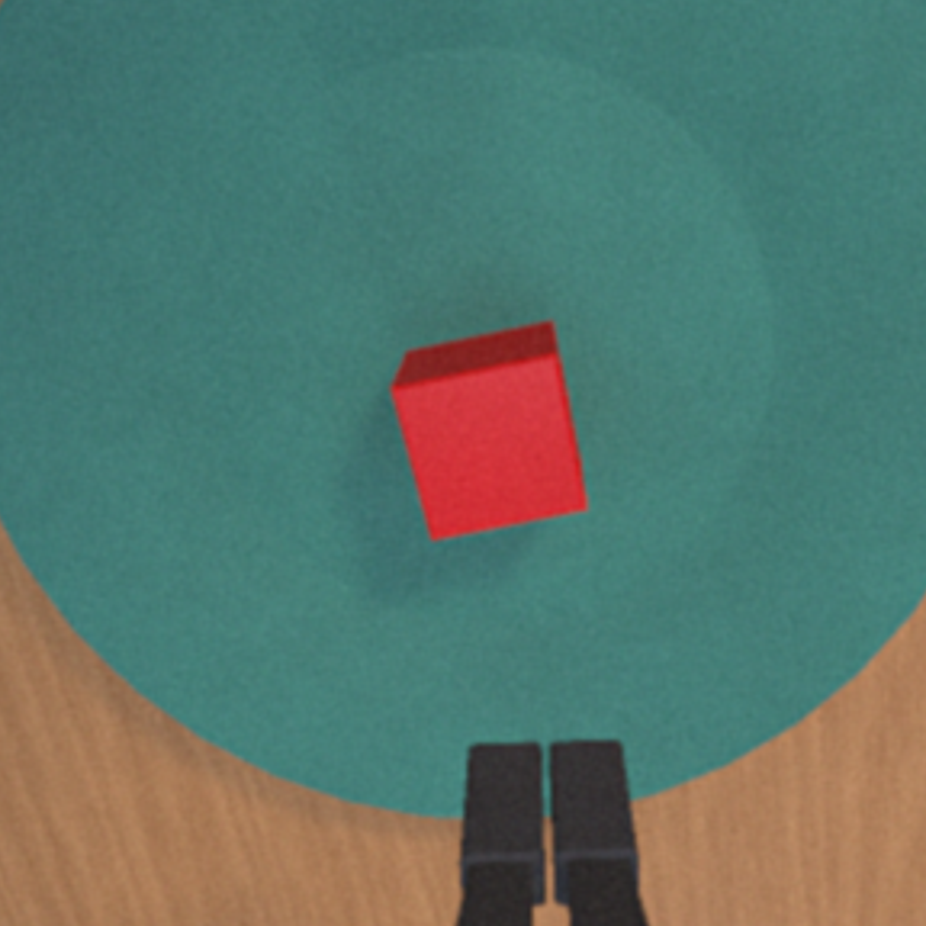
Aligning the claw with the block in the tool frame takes 9 mm to the left and 12 mm up.
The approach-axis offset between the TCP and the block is 97 mm.
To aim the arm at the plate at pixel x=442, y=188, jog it 19 mm to the left and 54 mm up.
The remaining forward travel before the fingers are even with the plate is 130 mm.
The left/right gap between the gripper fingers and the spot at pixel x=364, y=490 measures 39 mm to the left.
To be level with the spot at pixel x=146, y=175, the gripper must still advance 125 mm.
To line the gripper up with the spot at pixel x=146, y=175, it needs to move 78 mm to the left.
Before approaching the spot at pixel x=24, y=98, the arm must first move 96 mm to the left and 72 mm up.
